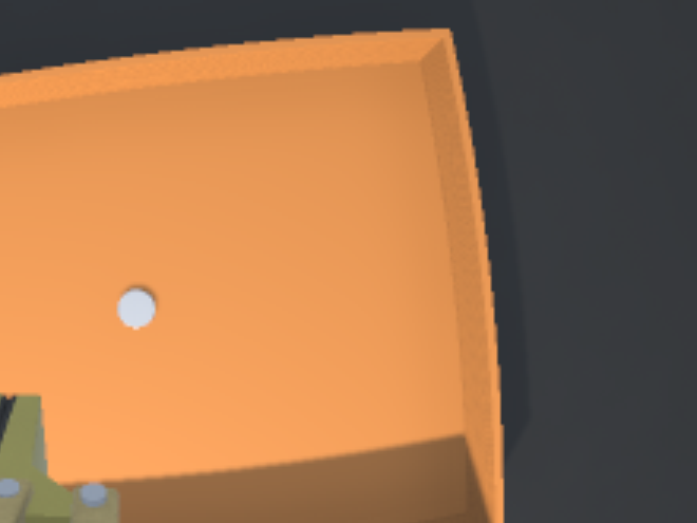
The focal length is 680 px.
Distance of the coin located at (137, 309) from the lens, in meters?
It's 0.310 m away.

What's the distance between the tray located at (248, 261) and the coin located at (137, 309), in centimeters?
The distance is about 5.8 cm.

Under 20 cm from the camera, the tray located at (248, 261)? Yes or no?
No.

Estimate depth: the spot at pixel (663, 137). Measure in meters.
Approximately 0.382 m.

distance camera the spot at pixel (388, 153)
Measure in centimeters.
It's roughly 34.0 cm from the lens.

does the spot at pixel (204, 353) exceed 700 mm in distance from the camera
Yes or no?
No.

